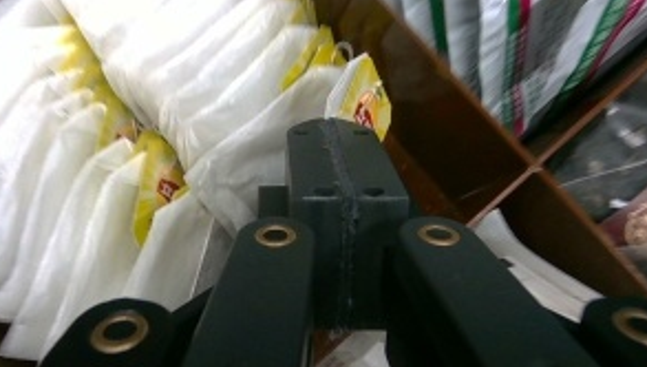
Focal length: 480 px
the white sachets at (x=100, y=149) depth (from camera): 12.3 centimetres
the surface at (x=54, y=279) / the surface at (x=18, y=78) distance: 5.3 centimetres
